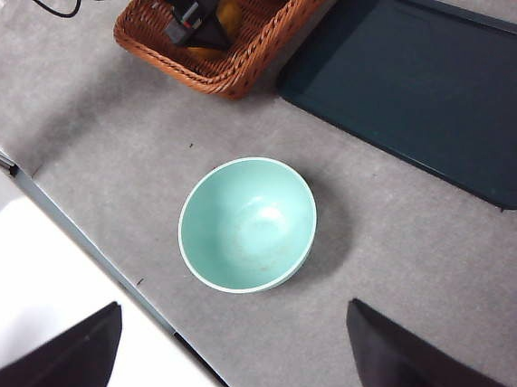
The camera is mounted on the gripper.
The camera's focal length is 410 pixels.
how much further does the gripper need to advance to be level with the bowl near 248,224
Answer in centimetres. Return JSON.

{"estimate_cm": 25.8}

The bowl near 248,224 - right of the hand or not? Return JSON.

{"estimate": true}

How far apart are the jaw tips and the basket near 244,74? Answer in centimetres. Return JSON.

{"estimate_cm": 31.6}

How far in front of the end effector tip, along its axis, is the tray near 407,81? Answer in centimetres. Return JSON.

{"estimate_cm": 30.7}

In the camera's picture, would you move the gripper up or down to point at the tray near 407,81? Return JSON.

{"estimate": "up"}

Relative to my fingertips, how far to the side is the tray near 407,81? Answer in centimetres. Return JSON. Count right as positive.

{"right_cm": 16.5}

